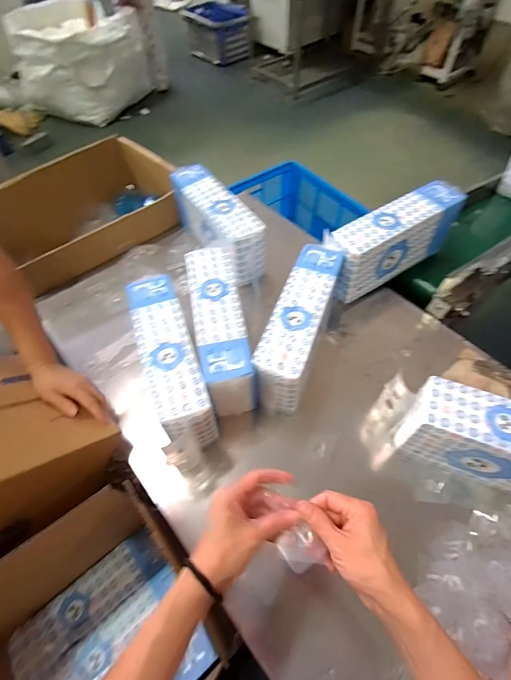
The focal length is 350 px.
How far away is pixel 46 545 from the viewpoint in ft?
2.09

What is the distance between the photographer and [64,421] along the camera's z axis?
2.010 feet

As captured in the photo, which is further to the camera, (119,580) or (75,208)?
(75,208)

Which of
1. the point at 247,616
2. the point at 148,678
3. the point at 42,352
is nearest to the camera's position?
the point at 148,678

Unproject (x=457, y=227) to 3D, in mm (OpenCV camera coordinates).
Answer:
(853, -474, 1465)

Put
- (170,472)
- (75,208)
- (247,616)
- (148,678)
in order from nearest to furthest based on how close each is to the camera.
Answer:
(148,678), (247,616), (170,472), (75,208)

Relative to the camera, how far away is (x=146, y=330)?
2.141 feet

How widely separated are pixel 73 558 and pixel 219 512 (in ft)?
1.63

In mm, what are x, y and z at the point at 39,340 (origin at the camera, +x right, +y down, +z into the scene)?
(-424, 2, 681)

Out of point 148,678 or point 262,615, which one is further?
point 262,615

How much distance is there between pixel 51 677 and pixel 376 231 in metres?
1.06

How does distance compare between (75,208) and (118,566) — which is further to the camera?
(75,208)

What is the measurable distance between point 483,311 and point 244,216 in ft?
4.02

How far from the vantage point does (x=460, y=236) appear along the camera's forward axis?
146.9cm

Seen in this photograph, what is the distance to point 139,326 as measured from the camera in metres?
0.66

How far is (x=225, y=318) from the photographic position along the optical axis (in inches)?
26.16

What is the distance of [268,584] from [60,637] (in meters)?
0.42

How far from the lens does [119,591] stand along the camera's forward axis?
682mm

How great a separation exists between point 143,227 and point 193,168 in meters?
0.22

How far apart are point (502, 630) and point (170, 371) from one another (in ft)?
2.11

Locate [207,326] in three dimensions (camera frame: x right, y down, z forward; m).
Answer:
(-0.090, -0.025, 0.656)

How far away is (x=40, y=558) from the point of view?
64.0cm

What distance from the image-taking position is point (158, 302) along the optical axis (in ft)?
2.34
